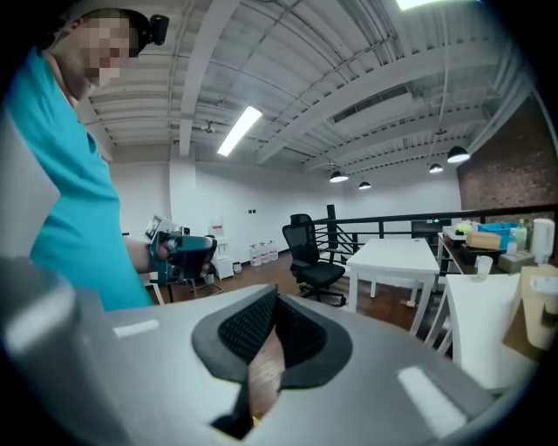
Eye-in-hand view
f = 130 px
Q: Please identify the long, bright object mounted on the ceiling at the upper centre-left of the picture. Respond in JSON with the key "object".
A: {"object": "ceiling light"}
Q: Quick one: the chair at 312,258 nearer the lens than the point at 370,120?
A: Yep.
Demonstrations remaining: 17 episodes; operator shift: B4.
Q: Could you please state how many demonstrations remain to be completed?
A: 17 episodes
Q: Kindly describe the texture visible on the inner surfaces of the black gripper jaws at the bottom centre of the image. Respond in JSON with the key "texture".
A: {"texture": "a grid of small raised bumps or ridges"}
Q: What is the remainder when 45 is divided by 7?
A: The remainder when 45 is divided by 7 is 3.
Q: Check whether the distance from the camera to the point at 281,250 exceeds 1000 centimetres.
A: Nope.
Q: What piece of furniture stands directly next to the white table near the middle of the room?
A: A black office chair stands next to the white table.
